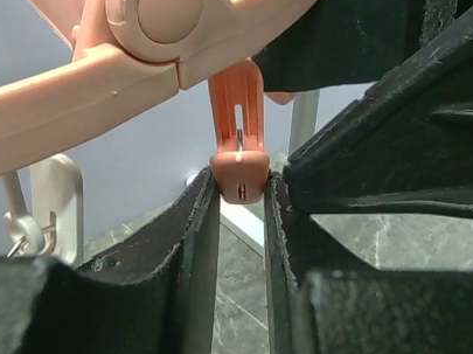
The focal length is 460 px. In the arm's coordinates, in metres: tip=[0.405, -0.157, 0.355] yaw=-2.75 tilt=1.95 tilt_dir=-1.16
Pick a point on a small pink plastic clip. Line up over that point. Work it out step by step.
Small pink plastic clip: pixel (238, 164)
Where the gripper would land: (244, 179)
Error right in the image ≈ -0.002 m
Error up in the image ≈ -0.014 m, after correcting for the viewing angle (in raw pixels, the point is above the landing spot)
Image right, in the arm's axes = (cos(yaw), sin(yaw)) = (cos(-2.75), sin(-2.75)) = (-0.924, -0.382)
Image up, in the arm's axes = (-sin(yaw), cos(yaw)) = (0.382, -0.924)
Move = error right × image right + error up × image up = -0.002 × (-0.924, -0.382) + (-0.014) × (0.382, -0.924) = (-0.004, 0.014) m
Target = tip + move = (0.405, -0.157) + (-0.004, 0.014) = (0.401, -0.143) m
Length of the move = √((-0.004)² + 0.014²) = 0.015 m
Lined up before moving (within 0.02 m)? 0.015 < 0.02, so yes
